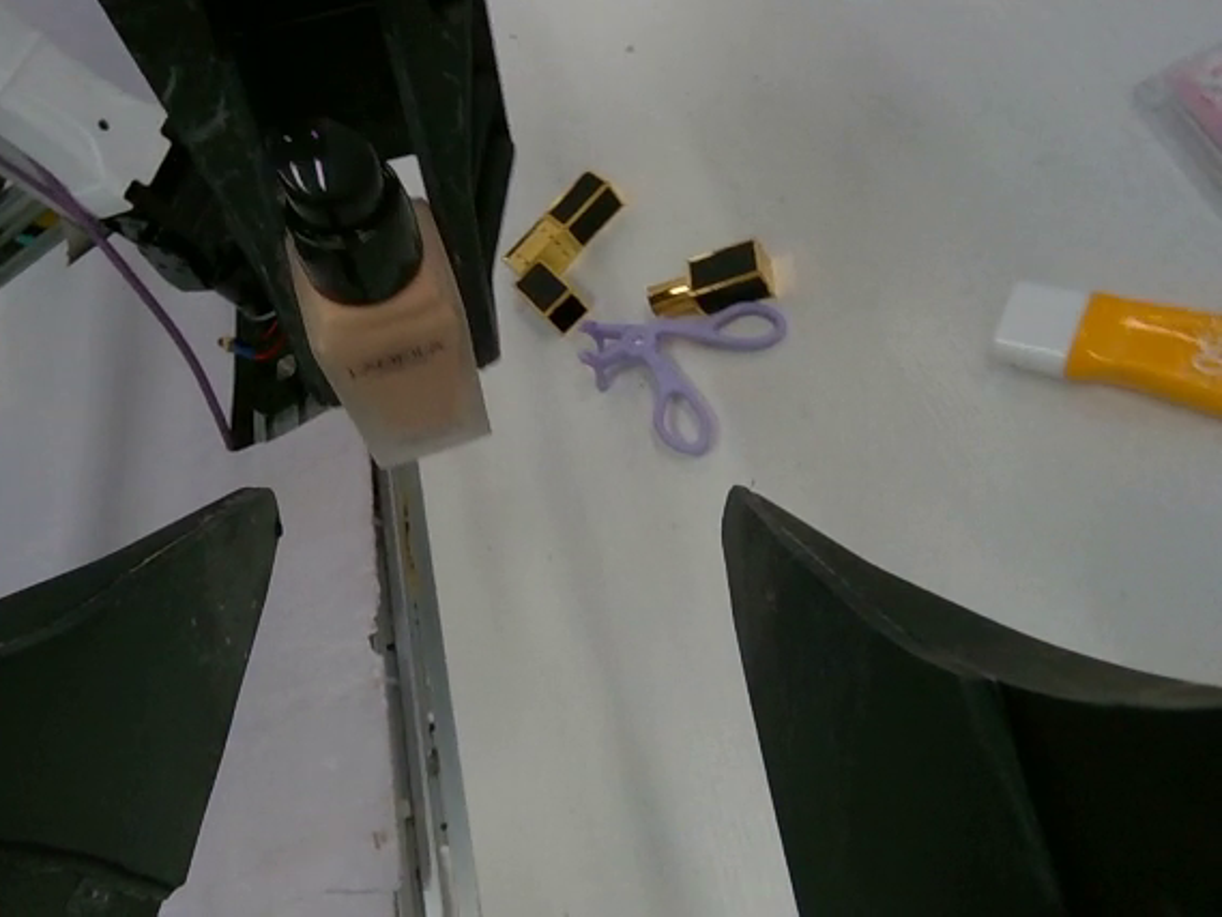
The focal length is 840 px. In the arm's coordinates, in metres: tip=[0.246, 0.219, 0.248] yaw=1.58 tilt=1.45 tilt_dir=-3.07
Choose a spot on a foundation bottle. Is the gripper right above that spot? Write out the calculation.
Foundation bottle: at (389, 338)
Spot straight below the gripper: (813, 732)
Offset right in the picture ≈ -0.020 m
Offset up in the picture ≈ 0.037 m
Picture right, in the arm's axes = (cos(yaw), sin(yaw)) = (cos(1.58), sin(1.58)) = (-0.009, 1.000)
Picture up, in the arm's axes = (-sin(yaw), cos(yaw)) = (-1.000, -0.009)
Move = offset right * picture right + offset up * picture up = -0.020 * (-0.009, 1.000) + 0.037 * (-1.000, -0.009) = (-0.037, -0.020) m
Target = tip + move = (0.246, 0.219) + (-0.037, -0.020) = (0.209, 0.199) m
Distance to move = sqrt((-0.037)^2 + (-0.020)^2) = 0.042 m
Lined up (within 0.02 m)? 0.042 >= 0.02, so no
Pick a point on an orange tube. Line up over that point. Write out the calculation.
Orange tube: at (1137, 346)
Spot straight below the gripper: (813, 732)
Offset right in the picture ≈ 0.143 m
Offset up in the picture ≈ 0.114 m
Picture right, in the arm's axes = (cos(yaw), sin(yaw)) = (cos(1.58), sin(1.58)) = (-0.009, 1.000)
Picture up, in the arm's axes = (-sin(yaw), cos(yaw)) = (-1.000, -0.009)
Move = offset right * picture right + offset up * picture up = 0.143 * (-0.009, 1.000) + 0.114 * (-1.000, -0.009) = (-0.115, 0.142) m
Target = tip + move = (0.246, 0.219) + (-0.115, 0.142) = (0.131, 0.361) m
Distance to move = sqrt((-0.115)^2 + 0.142^2) = 0.183 m
Lined up before the move (within 0.02 m)? 0.183 >= 0.02, so no
